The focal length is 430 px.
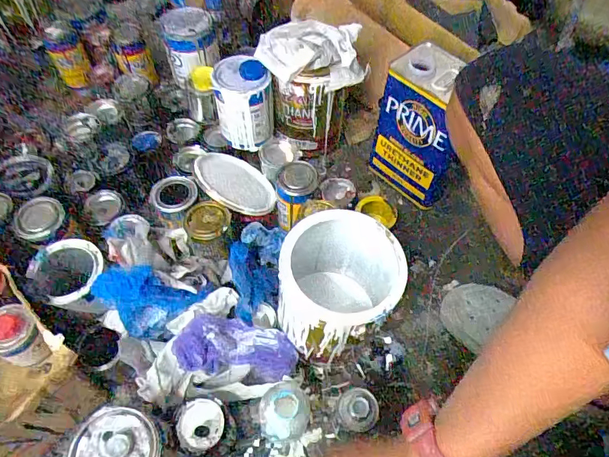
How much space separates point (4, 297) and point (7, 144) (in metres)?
0.324

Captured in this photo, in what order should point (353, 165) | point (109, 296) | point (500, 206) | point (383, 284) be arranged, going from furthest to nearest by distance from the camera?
point (353, 165), point (383, 284), point (109, 296), point (500, 206)

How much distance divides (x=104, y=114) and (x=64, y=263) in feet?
1.146

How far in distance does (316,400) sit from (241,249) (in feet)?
0.858

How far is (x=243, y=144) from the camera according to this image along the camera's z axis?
0.807m

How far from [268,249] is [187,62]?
39.7cm

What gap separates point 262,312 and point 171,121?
424 mm

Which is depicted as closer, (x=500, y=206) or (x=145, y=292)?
(x=500, y=206)

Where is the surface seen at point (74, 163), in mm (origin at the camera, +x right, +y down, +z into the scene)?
(-412, -116, 763)

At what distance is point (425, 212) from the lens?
2.743ft

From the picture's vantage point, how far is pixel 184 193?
0.680 m

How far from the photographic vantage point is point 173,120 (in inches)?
33.23

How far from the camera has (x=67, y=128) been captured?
0.804 metres

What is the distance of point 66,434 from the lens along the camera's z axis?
1.985 ft

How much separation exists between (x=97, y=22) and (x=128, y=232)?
547 mm

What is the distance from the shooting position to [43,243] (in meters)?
0.641

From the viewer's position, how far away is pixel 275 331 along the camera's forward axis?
645mm

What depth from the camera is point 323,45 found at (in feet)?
2.386

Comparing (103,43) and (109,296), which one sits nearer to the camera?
(109,296)

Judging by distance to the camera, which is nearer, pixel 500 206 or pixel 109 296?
pixel 500 206

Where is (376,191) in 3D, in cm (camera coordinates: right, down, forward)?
(15.2, -7.8, 89.9)

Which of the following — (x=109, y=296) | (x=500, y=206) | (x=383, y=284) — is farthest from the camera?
(x=383, y=284)

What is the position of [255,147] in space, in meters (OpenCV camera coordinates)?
(-0.093, -0.154, 0.813)
